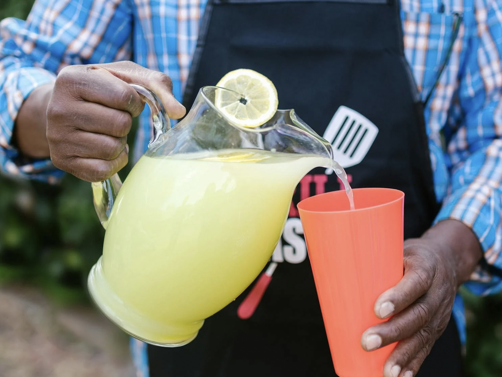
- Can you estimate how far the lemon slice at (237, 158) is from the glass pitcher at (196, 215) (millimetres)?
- ~67 mm
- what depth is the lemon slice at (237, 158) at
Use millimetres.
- ~838 mm
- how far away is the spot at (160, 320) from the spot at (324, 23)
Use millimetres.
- ~401 mm
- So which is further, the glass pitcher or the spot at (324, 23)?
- the spot at (324, 23)
